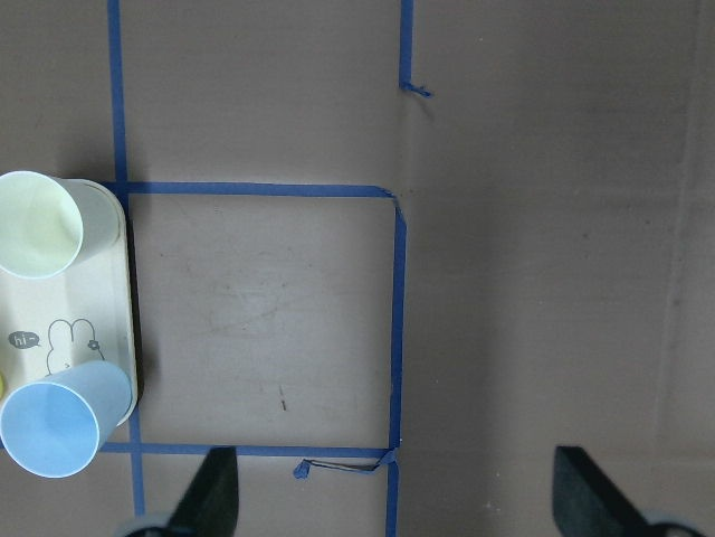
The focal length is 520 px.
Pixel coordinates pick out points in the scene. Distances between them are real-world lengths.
The direct distance between pixel <604, 352> and pixel <531, 105> works out to twenty-three centimetres.
From where the picture was taken, pixel <604, 352> is about forty-six centimetres away.
The camera sees pixel <370, 426> at a depth of forty-seven centimetres.
Taking depth into account, pixel <613, 231> and pixel <260, 281> are thirty-one centimetres apart.
The distance of pixel <650, 20> from pixel <370, 426> is about forty-two centimetres.
The camera sees pixel <531, 105> at a depth of forty-three centimetres.
From the viewpoint of this photo, pixel <613, 231> is forty-four centimetres away.
From where the picture was taken, pixel <690, 328> is about forty-six centimetres away.
